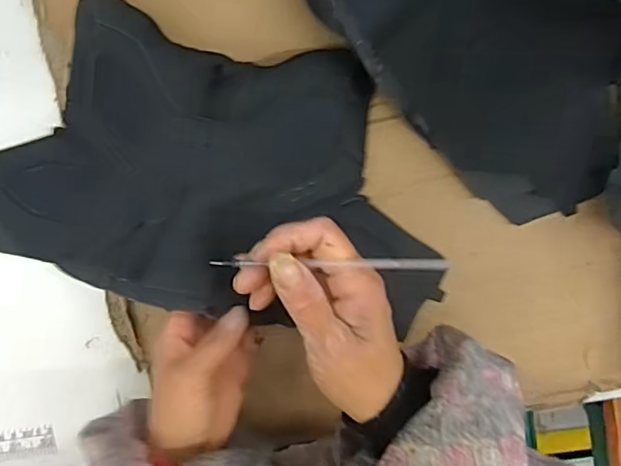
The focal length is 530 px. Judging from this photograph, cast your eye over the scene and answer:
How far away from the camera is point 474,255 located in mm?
422

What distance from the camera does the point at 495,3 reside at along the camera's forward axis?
0.31 metres

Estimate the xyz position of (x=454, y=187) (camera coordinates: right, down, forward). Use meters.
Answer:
(0.105, -0.035, 0.412)

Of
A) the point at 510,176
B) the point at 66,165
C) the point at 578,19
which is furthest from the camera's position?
the point at 510,176

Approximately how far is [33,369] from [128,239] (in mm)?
160

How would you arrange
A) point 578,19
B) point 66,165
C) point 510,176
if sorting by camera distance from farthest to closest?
1. point 510,176
2. point 66,165
3. point 578,19

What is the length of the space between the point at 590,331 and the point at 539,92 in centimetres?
19.7

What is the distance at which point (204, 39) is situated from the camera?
1.273ft

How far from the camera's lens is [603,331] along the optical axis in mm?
451

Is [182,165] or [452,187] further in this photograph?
[452,187]

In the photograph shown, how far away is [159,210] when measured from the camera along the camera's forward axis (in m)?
0.34

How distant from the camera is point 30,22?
1.199 ft

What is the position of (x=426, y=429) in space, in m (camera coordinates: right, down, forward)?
(0.055, 0.095, 0.274)

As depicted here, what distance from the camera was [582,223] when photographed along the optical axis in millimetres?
428

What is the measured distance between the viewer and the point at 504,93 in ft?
1.19

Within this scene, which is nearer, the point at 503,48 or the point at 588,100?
the point at 503,48

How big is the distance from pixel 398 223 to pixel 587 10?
17.5cm

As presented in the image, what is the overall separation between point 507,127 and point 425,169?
0.201 ft

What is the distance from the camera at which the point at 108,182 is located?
35.3cm

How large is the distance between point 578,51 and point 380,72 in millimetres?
117

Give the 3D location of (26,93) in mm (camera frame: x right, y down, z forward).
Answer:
(-210, -103, 368)

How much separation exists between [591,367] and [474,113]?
0.23 m

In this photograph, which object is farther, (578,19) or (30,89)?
(30,89)
